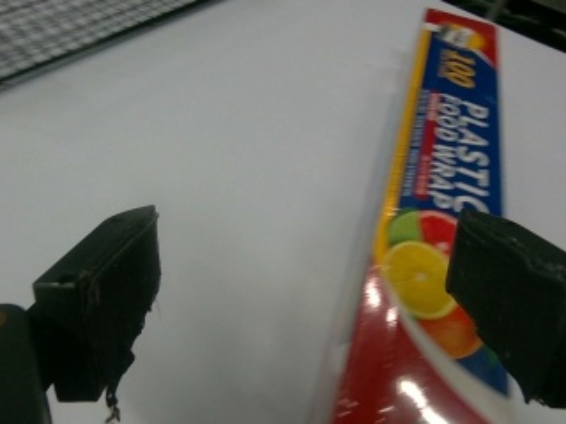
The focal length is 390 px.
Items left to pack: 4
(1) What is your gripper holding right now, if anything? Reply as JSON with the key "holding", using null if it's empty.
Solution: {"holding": null}
(2) What distance separates the box at [437, 230] from the camera?
Solution: Roughly 16.2 cm.
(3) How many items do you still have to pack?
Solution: 4 items
(4) Say which is more distant from the camera: point [207, 384] or point [388, 59].
Solution: That's point [388, 59].
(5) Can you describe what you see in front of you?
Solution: A long, colourful box of plastic food wrap lies on a white surface on the right, with pictures of cut fruit on it. Two dark gripper jaws reach in from the left and right edges. A grey item with a grid-like pattern is partly visible at the top left.
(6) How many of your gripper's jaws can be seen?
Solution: Two
(7) Compare the depth of point [99, 115] and point [237, 327]; which is closer to the camera?
Solution: The nearer one is point [237, 327].
